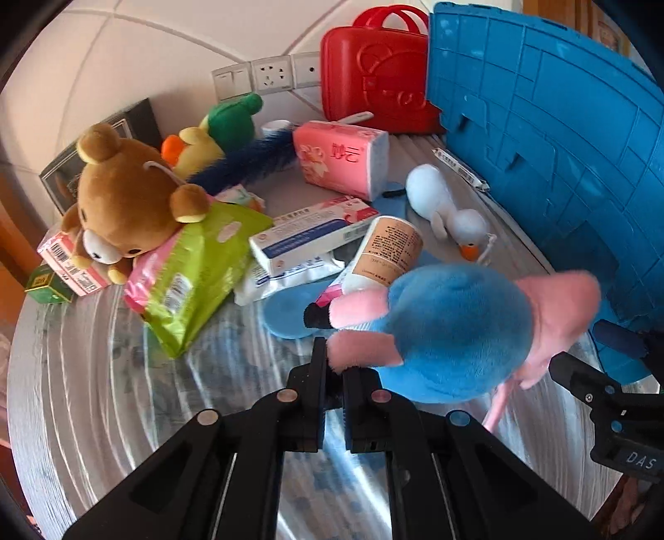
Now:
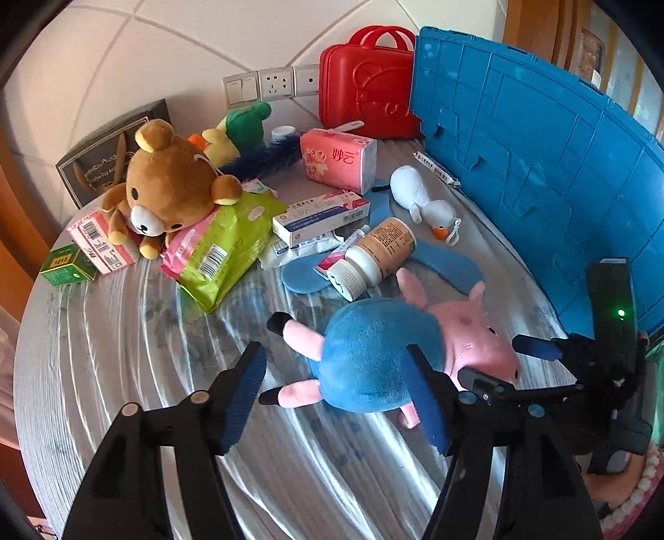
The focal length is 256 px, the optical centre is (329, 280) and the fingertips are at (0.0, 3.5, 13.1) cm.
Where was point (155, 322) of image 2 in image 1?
[124, 361]
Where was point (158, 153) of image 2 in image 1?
[101, 164]
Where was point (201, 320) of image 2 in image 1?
[169, 364]
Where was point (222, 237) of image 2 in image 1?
[187, 264]
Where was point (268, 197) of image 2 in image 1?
[249, 209]
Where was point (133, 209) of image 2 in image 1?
[85, 234]
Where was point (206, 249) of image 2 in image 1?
[170, 280]
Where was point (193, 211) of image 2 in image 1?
[150, 233]
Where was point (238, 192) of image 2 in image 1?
[203, 207]
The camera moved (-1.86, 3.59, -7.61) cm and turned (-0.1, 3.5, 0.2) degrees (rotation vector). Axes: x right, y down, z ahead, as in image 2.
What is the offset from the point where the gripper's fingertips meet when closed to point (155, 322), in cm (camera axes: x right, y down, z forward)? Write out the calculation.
Same point in image 1: (124, 361)
Lens distortion: too large to triangulate
Depth by eye ≈ 25.9 cm
Right of the camera ≈ -21.5 cm
Down from the camera ≈ 5.3 cm
From the fingertips = (right, down, depth) - fingertips = (-21.5, 5.3, 25.9) - (0.0, 3.5, 13.1) = (-21.5, 1.8, 12.8) cm
Between the fingers? no
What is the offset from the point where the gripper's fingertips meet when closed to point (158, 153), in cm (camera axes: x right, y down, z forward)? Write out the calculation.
Same point in image 1: (101, 164)
Lens distortion: too large to triangulate
Depth by eye ≈ 18.9 cm
Right of the camera ≈ -17.2 cm
Down from the camera ≈ -12.7 cm
From the fingertips = (right, down, depth) - fingertips = (-17.2, -12.7, 18.9) - (0.0, 3.5, 13.1) = (-17.2, -16.2, 5.8) cm
Between the fingers? no
